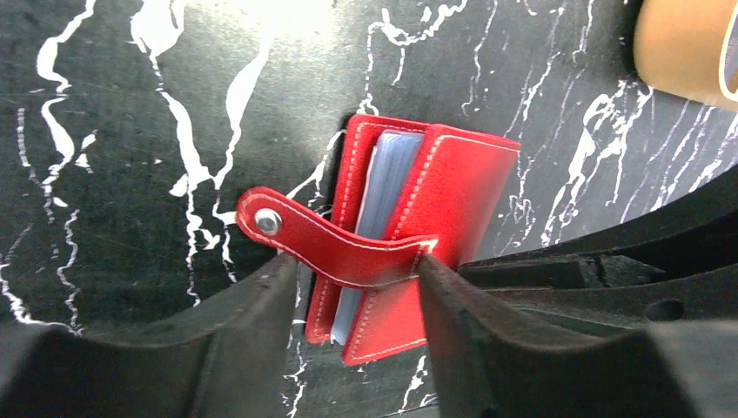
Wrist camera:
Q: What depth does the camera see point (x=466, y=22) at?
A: About 0.15 m.
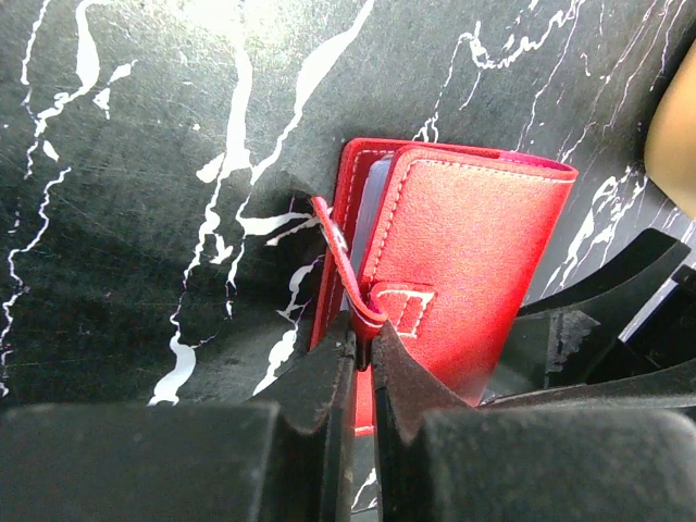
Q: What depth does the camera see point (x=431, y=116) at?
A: About 0.15 m.
